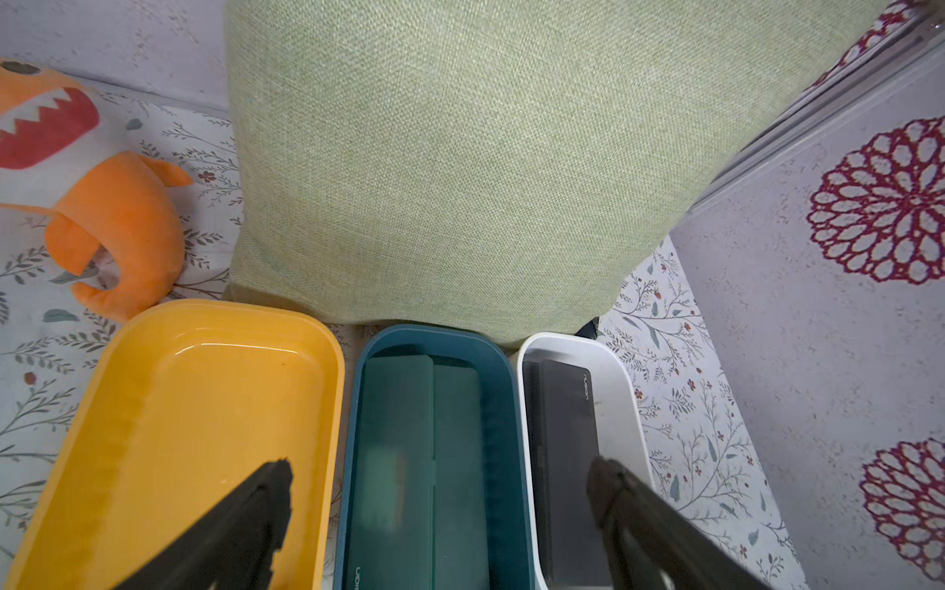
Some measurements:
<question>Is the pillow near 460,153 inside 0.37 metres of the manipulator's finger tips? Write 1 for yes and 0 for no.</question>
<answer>1</answer>
